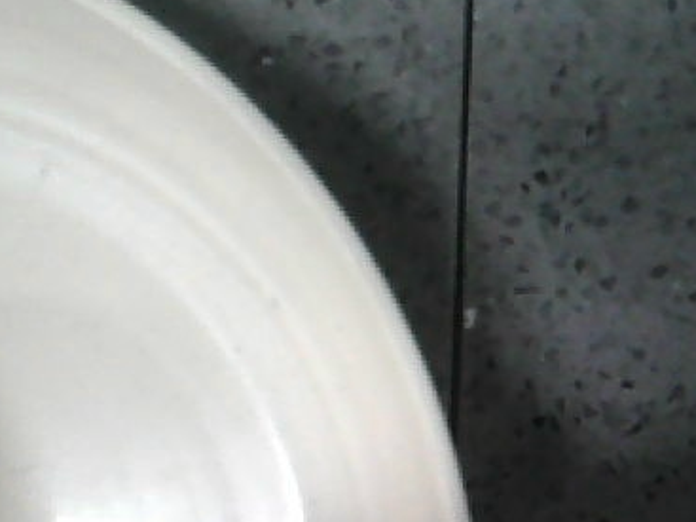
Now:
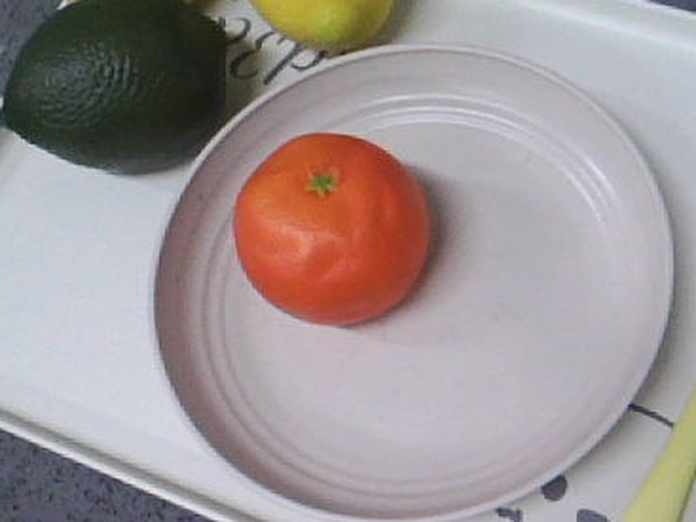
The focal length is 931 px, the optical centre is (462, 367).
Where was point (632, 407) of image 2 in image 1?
out of view
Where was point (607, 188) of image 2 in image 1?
out of view
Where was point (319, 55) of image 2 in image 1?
out of view
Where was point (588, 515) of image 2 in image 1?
out of view
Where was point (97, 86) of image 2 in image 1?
out of view
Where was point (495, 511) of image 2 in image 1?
out of view
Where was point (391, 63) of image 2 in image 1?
out of view
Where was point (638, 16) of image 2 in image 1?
out of view
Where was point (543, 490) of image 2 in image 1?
out of view
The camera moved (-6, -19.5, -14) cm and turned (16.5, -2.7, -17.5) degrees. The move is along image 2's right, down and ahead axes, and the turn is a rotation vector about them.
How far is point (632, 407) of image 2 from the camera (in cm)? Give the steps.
In image 1: out of view, so can't triangulate
Estimated depth ≈ 35.0 cm
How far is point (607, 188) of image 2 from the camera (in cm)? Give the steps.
In image 1: out of view, so can't triangulate
Estimated depth ≈ 37.8 cm
